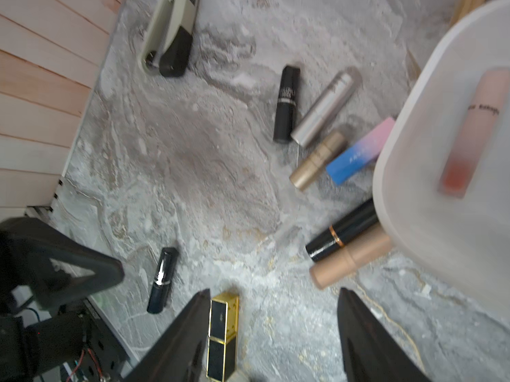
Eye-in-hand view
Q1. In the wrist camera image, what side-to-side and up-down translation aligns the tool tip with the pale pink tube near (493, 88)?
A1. 151 millimeters to the right / 66 millimeters up

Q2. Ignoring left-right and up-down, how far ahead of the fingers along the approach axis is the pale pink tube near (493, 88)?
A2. 113 millimeters

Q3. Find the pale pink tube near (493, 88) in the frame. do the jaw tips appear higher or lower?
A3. lower

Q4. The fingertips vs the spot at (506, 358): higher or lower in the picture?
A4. higher

